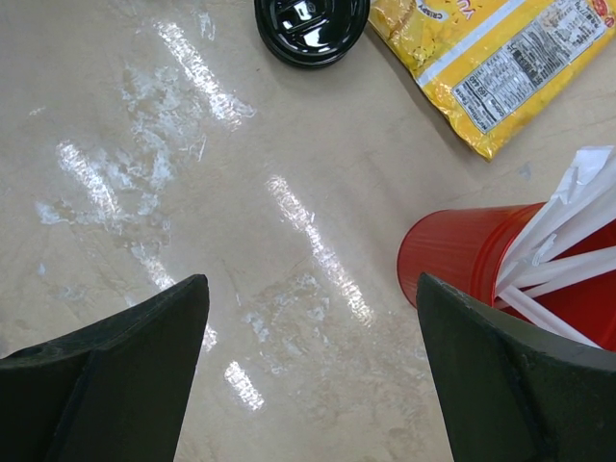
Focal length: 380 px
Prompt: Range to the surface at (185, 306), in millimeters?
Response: Roughly 122 millimeters from the viewpoint.

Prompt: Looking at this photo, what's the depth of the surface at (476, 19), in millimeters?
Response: Looks like 329 millimeters.

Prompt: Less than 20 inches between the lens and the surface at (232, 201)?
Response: Yes.

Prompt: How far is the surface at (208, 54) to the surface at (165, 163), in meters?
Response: It comes to 0.103 meters.

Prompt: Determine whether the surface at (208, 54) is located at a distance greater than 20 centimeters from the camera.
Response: Yes.

